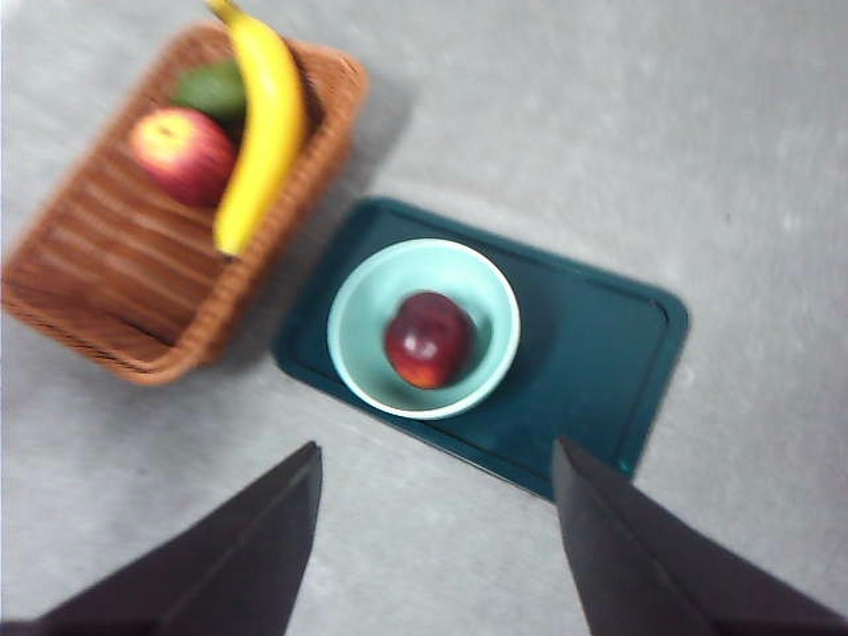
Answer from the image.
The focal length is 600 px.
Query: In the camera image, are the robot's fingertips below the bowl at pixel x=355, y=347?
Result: Yes.
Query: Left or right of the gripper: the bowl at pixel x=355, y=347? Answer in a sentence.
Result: From the hand's current position, the bowl is to the left.
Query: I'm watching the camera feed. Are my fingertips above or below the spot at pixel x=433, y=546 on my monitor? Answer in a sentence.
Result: In the picture, the fingertips are above the spot at pixel x=433, y=546.
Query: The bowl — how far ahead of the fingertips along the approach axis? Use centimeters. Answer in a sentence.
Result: The approach depth from the fingertips to the bowl is about 25.7 cm.
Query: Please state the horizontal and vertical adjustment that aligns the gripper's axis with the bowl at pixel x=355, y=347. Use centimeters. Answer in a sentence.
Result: In the gripper frame, pointing the fingers straight at the bowl at pixel x=355, y=347 calls for a shift of 5.3 cm to the left and 9.1 cm down.
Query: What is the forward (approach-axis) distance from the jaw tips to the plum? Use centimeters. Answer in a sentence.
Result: Moving straight along its axis, the tool tip reaches the level of the plum after 23.7 cm.
